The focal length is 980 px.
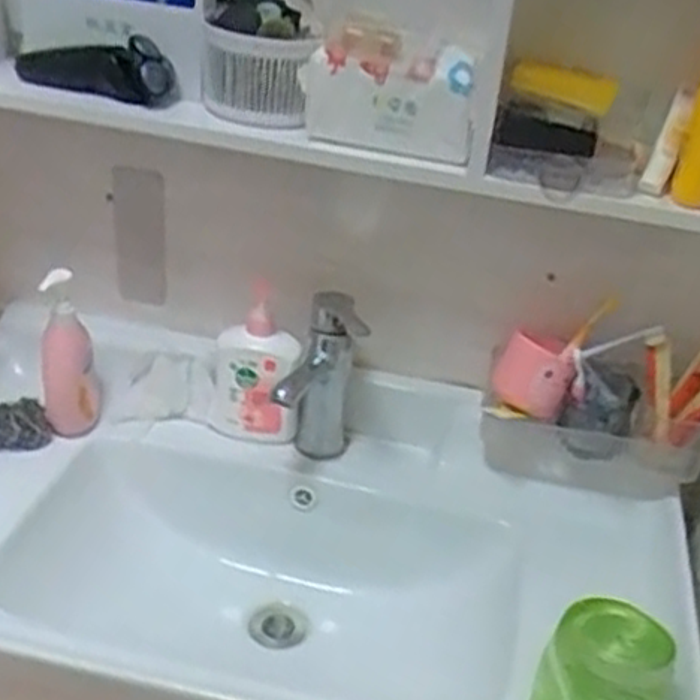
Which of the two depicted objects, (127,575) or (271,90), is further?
(127,575)

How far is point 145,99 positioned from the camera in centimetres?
90.9

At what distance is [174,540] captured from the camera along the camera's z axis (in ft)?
3.51

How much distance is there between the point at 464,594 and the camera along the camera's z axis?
1038mm

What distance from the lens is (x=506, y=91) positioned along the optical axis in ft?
2.77

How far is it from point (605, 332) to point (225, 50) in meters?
0.46

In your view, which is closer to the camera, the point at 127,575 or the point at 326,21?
the point at 326,21

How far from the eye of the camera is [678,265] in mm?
937

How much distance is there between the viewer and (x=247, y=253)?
3.409ft

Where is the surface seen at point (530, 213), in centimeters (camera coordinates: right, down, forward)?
(16.2, -12.2, 88.1)

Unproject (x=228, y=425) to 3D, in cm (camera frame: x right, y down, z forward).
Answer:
(-13.5, 8.4, 108.7)

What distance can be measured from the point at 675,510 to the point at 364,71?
0.54 meters

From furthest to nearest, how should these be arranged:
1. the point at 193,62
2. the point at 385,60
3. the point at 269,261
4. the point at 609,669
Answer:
the point at 269,261
the point at 193,62
the point at 385,60
the point at 609,669

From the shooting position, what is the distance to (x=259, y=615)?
3.464 feet

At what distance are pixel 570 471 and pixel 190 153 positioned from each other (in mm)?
521

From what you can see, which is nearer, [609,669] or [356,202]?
[609,669]

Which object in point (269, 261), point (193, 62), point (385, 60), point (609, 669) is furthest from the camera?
point (269, 261)

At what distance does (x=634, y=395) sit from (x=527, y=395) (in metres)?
0.11

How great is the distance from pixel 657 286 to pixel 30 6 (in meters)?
0.68

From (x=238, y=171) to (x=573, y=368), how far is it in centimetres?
38.5

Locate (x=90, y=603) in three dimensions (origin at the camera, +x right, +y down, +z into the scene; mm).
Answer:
(-257, 251, 966)

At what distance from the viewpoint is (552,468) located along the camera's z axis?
1058 millimetres

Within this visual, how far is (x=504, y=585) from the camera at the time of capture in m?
1.03
